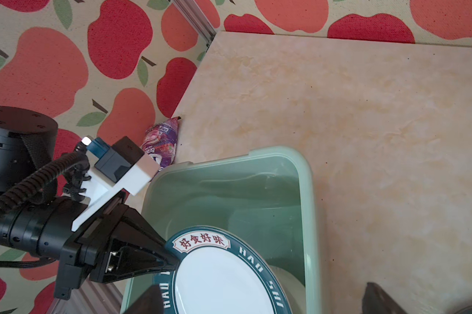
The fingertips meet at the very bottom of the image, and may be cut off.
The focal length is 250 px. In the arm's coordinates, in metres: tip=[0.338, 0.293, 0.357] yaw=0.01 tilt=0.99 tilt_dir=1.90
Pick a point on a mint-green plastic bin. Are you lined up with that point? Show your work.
Mint-green plastic bin: pixel (249, 195)
Spot straight below the gripper: (357, 291)
Error right in the image ≈ -0.150 m
Error up in the image ≈ 0.141 m
Image right, in the arm's axes = (cos(yaw), sin(yaw)) = (cos(0.01), sin(0.01)) = (1.000, 0.010)
Image up, in the arm's axes = (-sin(yaw), cos(yaw)) = (-0.010, 1.000)
Move = error right × image right + error up × image up = -0.150 × (1.000, 0.010) + 0.141 × (-0.010, 1.000) = (-0.151, 0.139) m
New position = tip + move = (0.338, 0.293) + (-0.151, 0.139) = (0.187, 0.432) m
Distance to move = √((-0.151)² + 0.139²) = 0.205 m
Lined up (within 0.02 m)? 0.205 ≥ 0.02, so no
